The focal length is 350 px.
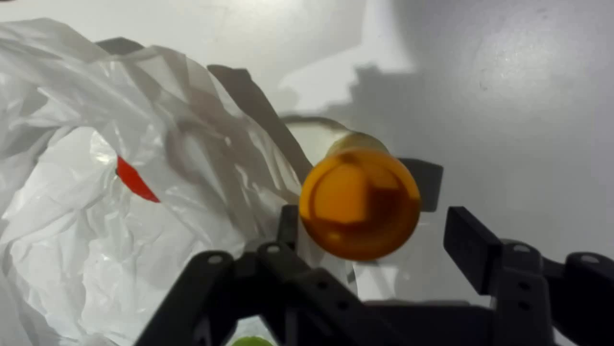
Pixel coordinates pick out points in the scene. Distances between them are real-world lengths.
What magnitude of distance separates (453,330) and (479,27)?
144 millimetres

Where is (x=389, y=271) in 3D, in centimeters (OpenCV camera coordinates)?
(5.1, 6.2, 22.4)

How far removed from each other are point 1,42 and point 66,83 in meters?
0.039

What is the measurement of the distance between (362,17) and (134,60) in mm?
106

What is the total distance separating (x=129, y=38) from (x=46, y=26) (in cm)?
4.6

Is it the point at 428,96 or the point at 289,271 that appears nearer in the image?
the point at 289,271

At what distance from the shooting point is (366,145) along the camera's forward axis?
15.6 centimetres

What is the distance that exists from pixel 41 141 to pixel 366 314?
22.4cm

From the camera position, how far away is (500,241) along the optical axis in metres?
0.129

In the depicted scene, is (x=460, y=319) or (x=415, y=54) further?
(x=415, y=54)

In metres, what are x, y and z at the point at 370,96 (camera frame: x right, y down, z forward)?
(0.033, -0.041, 0.186)

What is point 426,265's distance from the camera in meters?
0.220

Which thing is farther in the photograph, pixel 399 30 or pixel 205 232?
pixel 399 30

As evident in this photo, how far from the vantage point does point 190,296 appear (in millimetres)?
96

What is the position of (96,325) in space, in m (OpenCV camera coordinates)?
(-0.160, 0.113, 0.265)

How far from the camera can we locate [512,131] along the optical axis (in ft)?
0.606

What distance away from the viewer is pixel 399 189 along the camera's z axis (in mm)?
142

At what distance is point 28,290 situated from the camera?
0.834 feet

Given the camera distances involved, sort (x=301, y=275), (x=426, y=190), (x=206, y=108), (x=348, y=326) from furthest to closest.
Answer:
(x=426, y=190), (x=206, y=108), (x=301, y=275), (x=348, y=326)

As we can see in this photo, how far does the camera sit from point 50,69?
0.129m

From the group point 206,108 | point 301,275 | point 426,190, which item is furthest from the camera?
point 426,190

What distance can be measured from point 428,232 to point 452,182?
0.034 m

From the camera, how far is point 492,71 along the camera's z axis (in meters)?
0.175
